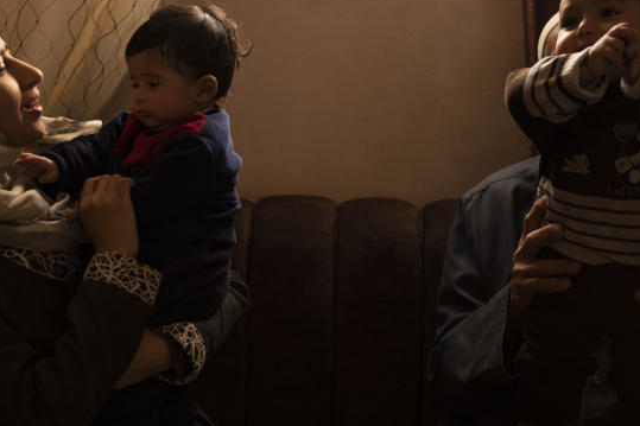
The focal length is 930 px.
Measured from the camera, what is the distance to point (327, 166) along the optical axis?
225 centimetres

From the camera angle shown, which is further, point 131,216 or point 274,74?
point 274,74

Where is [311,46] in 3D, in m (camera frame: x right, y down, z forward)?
(-0.02, -0.40, 2.22)

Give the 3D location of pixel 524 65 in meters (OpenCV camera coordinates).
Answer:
(0.46, -0.34, 2.16)

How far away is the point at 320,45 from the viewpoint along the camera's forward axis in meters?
2.22

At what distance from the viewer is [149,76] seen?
1.43 m

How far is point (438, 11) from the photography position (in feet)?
7.21

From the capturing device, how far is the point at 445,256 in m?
1.82

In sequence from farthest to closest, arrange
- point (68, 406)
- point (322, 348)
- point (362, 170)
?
point (362, 170) → point (322, 348) → point (68, 406)

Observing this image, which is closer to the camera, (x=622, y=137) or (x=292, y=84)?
(x=622, y=137)

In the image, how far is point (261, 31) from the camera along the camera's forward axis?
2227 millimetres

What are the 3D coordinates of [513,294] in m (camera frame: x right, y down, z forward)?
(0.31, 0.13, 1.51)

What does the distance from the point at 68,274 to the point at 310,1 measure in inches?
41.9

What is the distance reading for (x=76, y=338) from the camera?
1283mm

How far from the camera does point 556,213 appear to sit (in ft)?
4.78

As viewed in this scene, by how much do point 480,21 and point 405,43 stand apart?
18 centimetres

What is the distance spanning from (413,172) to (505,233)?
0.56m

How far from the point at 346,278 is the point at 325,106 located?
1.62 feet

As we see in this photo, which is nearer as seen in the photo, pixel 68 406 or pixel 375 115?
pixel 68 406

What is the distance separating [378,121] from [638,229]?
92 centimetres

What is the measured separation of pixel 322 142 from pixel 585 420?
928 mm

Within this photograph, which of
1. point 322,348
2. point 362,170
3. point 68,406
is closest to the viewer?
point 68,406

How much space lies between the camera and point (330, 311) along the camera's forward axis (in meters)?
1.92
